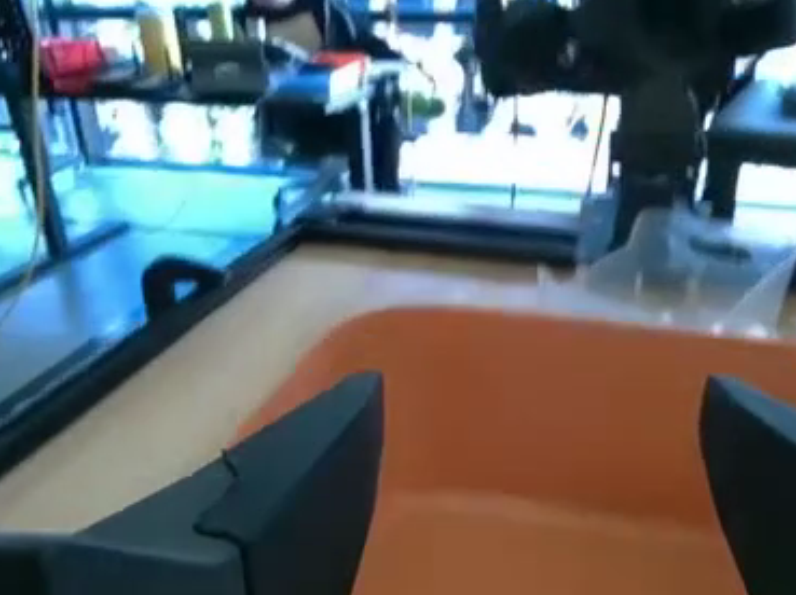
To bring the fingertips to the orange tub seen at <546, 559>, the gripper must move three centimetres to the right, twenty-one centimetres down and twenty centimetres forward.
